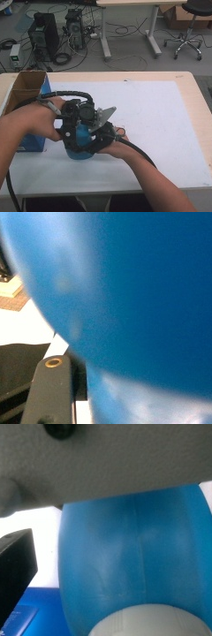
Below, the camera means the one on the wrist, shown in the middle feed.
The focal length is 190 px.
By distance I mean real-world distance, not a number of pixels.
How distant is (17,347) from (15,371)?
60 millimetres

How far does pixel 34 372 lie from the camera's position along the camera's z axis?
31.8 cm

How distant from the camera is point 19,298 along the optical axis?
1.314m

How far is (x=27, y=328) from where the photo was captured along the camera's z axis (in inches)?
44.41

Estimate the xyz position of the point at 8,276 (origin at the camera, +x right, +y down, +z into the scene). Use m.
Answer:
(-0.685, -0.291, 1.443)

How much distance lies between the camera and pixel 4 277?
1432 mm

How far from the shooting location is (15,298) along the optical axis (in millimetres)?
1319

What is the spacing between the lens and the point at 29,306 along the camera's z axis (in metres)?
1.257

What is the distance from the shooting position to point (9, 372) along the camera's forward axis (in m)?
0.317

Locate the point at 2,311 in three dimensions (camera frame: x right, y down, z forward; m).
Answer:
(-0.614, -0.040, 1.230)

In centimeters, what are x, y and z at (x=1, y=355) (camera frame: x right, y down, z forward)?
(-17.4, 6.3, 34.4)

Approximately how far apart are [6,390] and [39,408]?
0.909ft

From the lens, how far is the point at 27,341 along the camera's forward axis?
105.8 cm

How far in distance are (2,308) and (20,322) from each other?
0.589 ft

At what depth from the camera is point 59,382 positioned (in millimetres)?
72
